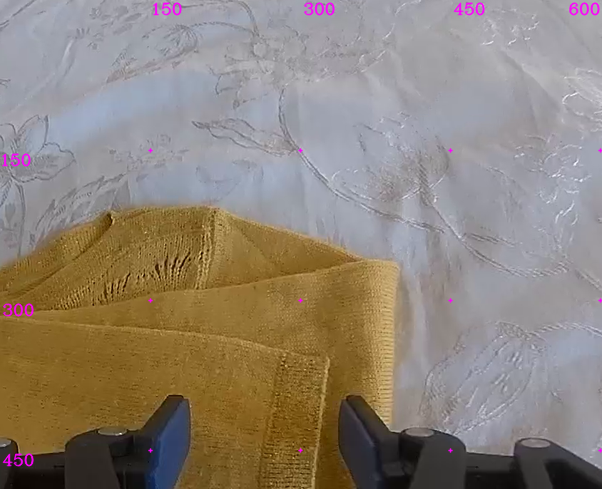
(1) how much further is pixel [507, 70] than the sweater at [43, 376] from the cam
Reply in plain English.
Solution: Just about 6.1 cm.
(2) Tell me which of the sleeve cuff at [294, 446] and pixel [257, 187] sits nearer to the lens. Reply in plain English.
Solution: Pretty sure it's the sleeve cuff at [294, 446].
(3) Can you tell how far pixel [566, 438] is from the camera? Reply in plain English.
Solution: 15.6 cm from the camera.
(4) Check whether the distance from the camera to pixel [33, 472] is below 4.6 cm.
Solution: no
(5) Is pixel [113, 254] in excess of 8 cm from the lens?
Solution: yes
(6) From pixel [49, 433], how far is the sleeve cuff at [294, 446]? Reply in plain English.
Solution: Roughly 9.1 cm.
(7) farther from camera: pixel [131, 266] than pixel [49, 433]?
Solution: yes
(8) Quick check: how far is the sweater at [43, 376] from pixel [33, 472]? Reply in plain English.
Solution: Roughly 11.1 cm.
